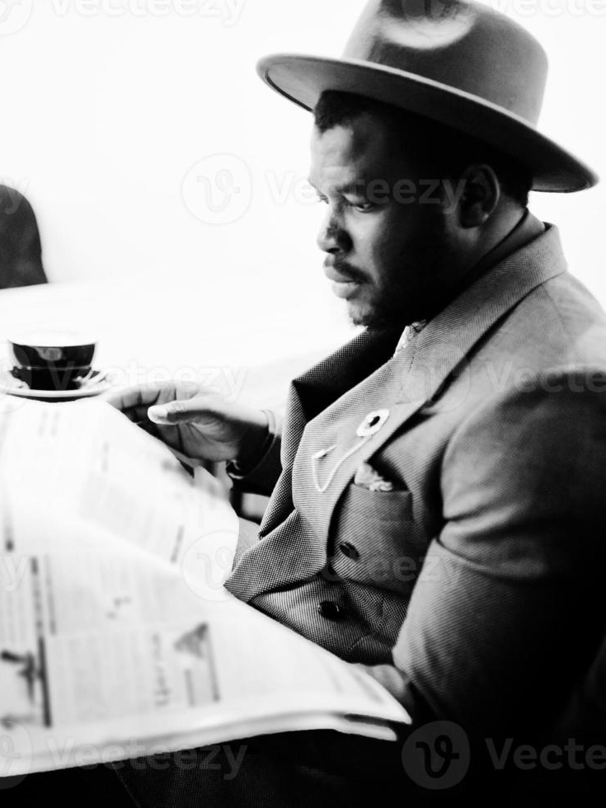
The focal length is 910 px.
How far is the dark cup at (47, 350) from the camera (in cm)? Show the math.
Edges: (11, 348), (96, 348)
Real span ≈ 11.3 cm
Span in the image = 96 - 11 = 85 px
Depth = focal length * real span / span in the image = 910 * 11.3 / 85 = 121.0 cm
